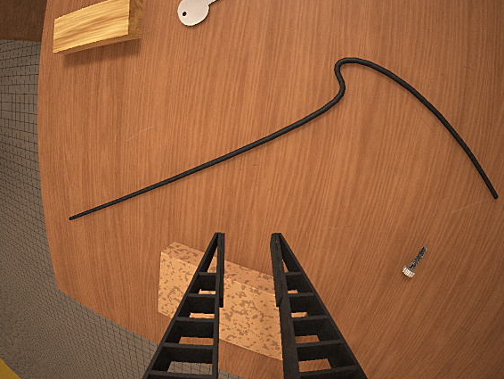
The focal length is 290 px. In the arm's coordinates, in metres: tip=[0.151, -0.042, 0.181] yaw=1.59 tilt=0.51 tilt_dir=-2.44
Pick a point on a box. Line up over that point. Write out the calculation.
Box: pixel (241, 300)
Spot straight below the gripper: (281, 187)
Gap right in the image ≈ -0.022 m
Gap up in the image ≈ -0.097 m
Image right, in the arm's axes = (cos(yaw), sin(yaw)) = (cos(1.59), sin(1.59)) = (-0.019, 1.000)
Image up, in the arm's axes = (-sin(yaw), cos(yaw)) = (-1.000, -0.019)
Move = gap right × image right + gap up × image up = -0.022 × (-0.019, 1.000) + (-0.097) × (-1.000, -0.019) = (0.097, -0.020) m
Target = tip + move = (0.151, -0.042) + (0.097, -0.020) = (0.248, -0.062) m
Distance to move = √(0.097² + (-0.020)²) = 0.099 m
Lined up before the move (within 0.02 m)? 0.099 ≥ 0.02, so no
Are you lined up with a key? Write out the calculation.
Key: pixel (198, 7)
Spot straight below the gripper: (281, 187)
Gap right in the image ≈ -0.071 m
Gap up in the image ≈ 0.145 m
Image right, in the arm's axes = (cos(yaw), sin(yaw)) = (cos(1.59), sin(1.59)) = (-0.019, 1.000)
Image up, in the arm's axes = (-sin(yaw), cos(yaw)) = (-1.000, -0.019)
Move = gap right × image right + gap up × image up = -0.071 × (-0.019, 1.000) + 0.145 × (-1.000, -0.019) = (-0.144, -0.074) m
Target = tip + move = (0.151, -0.042) + (-0.144, -0.074) = (0.007, -0.116) m
Distance to move = √((-0.144)² + (-0.074)²) = 0.162 m
Lined up (within 0.02 m)? 0.162 ≥ 0.02, so no
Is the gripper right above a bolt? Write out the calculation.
Bolt: pixel (413, 264)
Spot straight below the gripper: (281, 187)
Gap right in the image ≈ 0.118 m
Gap up in the image ≈ -0.049 m
Image right, in the arm's axes = (cos(yaw), sin(yaw)) = (cos(1.59), sin(1.59)) = (-0.019, 1.000)
Image up, in the arm's axes = (-sin(yaw), cos(yaw)) = (-1.000, -0.019)
Move = gap right × image right + gap up × image up = 0.118 × (-0.019, 1.000) + (-0.049) × (-1.000, -0.019) = (0.047, 0.119) m
Target = tip + move = (0.151, -0.042) + (0.047, 0.119) = (0.198, 0.077) m
Distance to move = √(0.047² + 0.119²) = 0.128 m
Lined up (within 0.02 m)? 0.128 ≥ 0.02, so no
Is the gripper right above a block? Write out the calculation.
Block: pixel (99, 25)
Spot straight below the gripper: (281, 187)
Gap right in the image ≈ -0.165 m
Gap up in the image ≈ 0.141 m
Image right, in the arm's axes = (cos(yaw), sin(yaw)) = (cos(1.59), sin(1.59)) = (-0.019, 1.000)
Image up, in the arm's axes = (-sin(yaw), cos(yaw)) = (-1.000, -0.019)
Move = gap right × image right + gap up × image up = -0.165 × (-0.019, 1.000) + 0.141 × (-1.000, -0.019) = (-0.138, -0.168) m
Target = tip + move = (0.151, -0.042) + (-0.138, -0.168) = (0.013, -0.210) m
Distance to move = √((-0.138)² + (-0.168)²) = 0.217 m
Lined up (within 0.02 m)? 0.217 ≥ 0.02, so no
